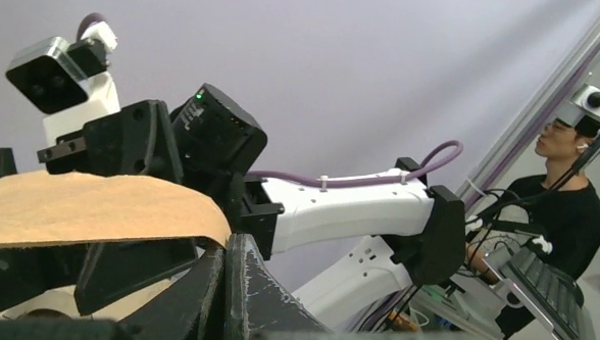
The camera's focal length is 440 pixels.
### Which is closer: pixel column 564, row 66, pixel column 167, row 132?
pixel column 167, row 132

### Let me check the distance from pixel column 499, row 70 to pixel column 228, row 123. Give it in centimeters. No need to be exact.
57

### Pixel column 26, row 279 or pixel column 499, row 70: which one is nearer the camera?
pixel column 26, row 279

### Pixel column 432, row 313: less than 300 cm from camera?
Yes

